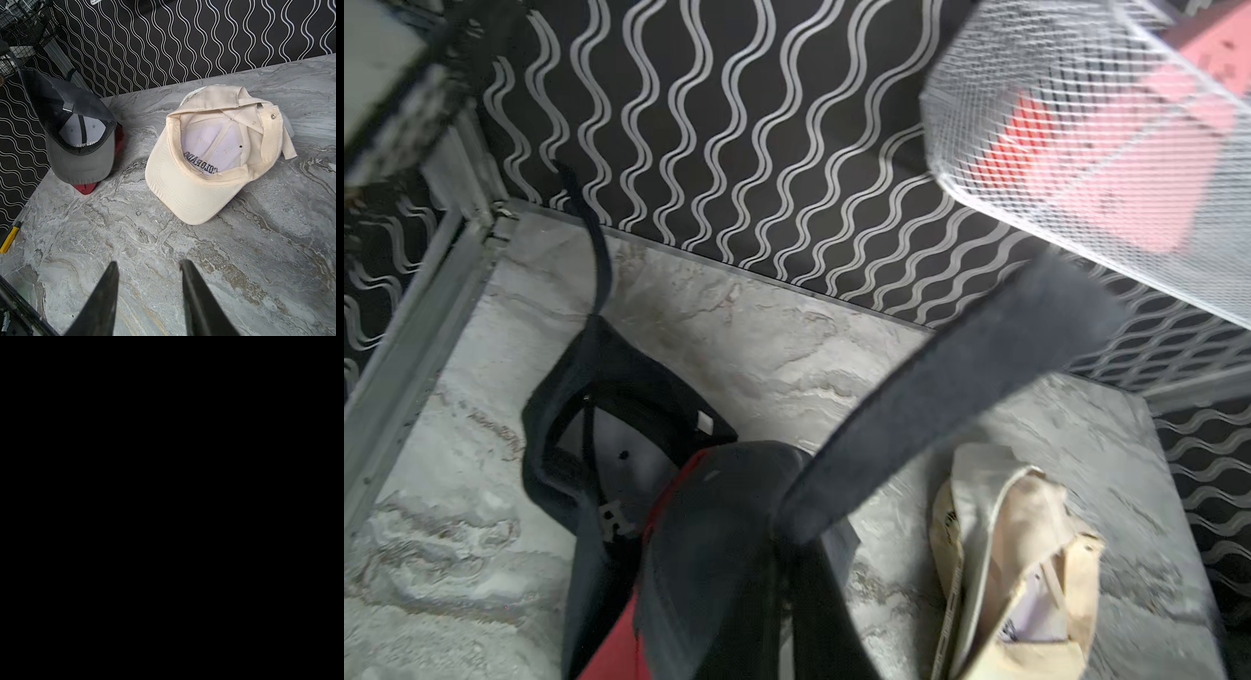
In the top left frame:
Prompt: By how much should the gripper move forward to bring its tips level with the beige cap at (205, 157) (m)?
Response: About 0.277 m.

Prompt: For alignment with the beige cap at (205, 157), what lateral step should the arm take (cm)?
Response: Probably 10.3 cm right.

